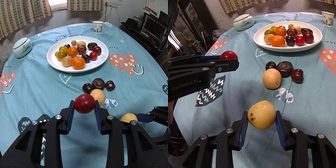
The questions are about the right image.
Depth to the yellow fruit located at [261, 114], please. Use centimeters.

Close to 9.6 cm.

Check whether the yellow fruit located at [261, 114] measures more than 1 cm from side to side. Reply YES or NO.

YES

